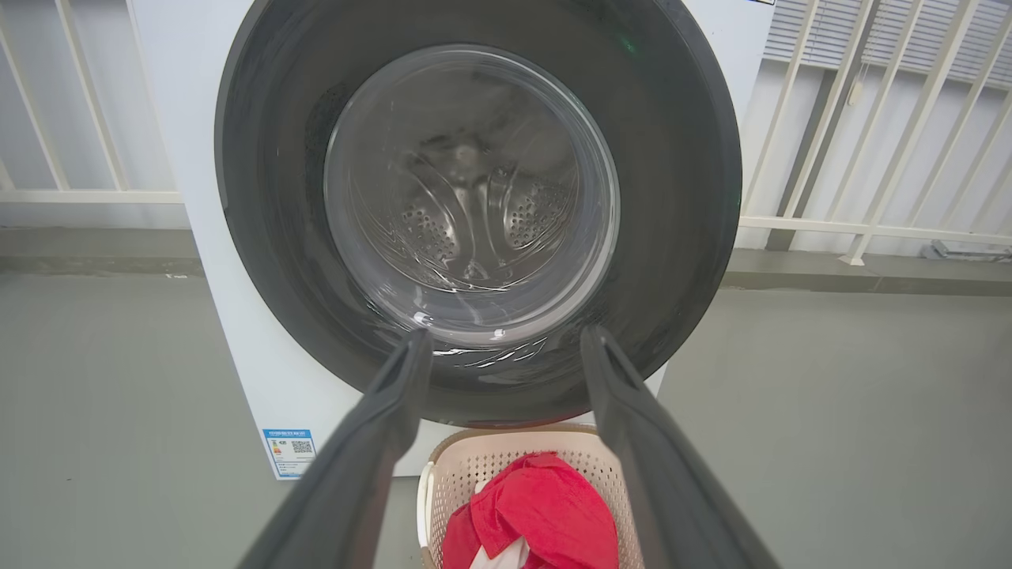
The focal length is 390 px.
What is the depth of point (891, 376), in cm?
104.8
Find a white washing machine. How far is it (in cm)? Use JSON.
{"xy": [507, 131], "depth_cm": 43.3}
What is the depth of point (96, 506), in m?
0.594
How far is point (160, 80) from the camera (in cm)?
36.1
